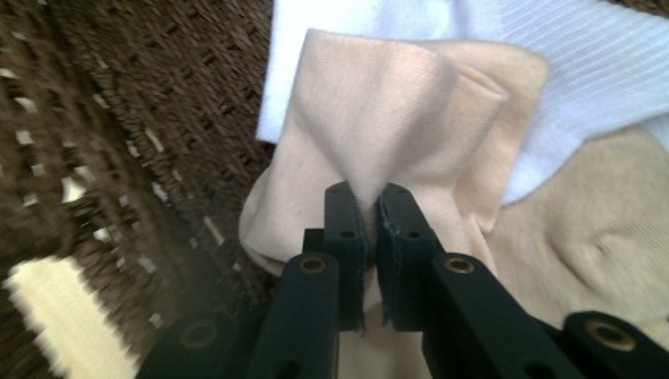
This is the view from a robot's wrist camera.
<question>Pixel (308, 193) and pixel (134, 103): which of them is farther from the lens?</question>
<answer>pixel (134, 103)</answer>
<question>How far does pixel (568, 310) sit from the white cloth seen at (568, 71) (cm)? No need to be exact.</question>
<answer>around 8 centimetres</answer>
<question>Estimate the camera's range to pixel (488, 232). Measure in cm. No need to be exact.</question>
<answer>around 12 centimetres</answer>
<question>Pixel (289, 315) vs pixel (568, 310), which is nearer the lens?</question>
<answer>pixel (289, 315)</answer>
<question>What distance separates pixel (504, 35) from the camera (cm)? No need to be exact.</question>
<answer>around 13 centimetres</answer>
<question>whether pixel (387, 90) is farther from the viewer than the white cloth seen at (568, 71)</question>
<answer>no</answer>
